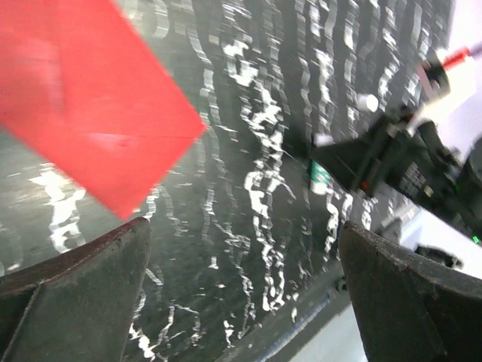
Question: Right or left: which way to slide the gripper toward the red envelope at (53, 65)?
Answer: left

